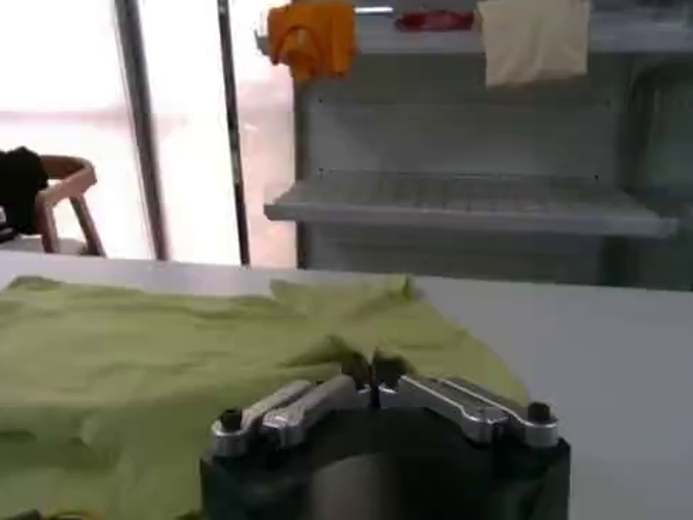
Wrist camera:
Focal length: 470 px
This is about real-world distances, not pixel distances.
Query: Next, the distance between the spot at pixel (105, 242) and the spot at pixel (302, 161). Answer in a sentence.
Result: I get 1.093 m.
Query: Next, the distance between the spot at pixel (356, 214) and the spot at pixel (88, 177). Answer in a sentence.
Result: I get 1.017 m.
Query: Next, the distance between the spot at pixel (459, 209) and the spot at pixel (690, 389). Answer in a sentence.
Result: I get 0.750 m.
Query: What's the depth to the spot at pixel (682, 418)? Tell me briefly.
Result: Roughly 0.297 m from the viewpoint.
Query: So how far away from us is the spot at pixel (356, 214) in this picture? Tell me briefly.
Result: 1.074 m or so.
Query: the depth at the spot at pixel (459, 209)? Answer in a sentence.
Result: The depth is 1.047 m.
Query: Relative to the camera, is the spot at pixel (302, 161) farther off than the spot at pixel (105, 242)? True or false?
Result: False.
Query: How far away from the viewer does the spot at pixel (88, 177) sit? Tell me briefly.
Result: About 1.562 m from the camera.
